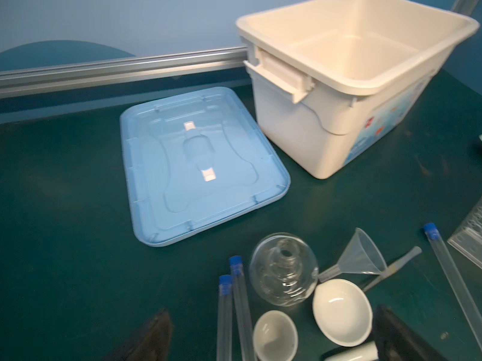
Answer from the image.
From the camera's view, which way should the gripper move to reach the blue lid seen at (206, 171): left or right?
left
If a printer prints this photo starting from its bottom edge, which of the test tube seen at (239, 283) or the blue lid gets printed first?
the test tube
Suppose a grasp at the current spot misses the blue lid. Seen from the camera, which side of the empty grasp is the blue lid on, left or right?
left
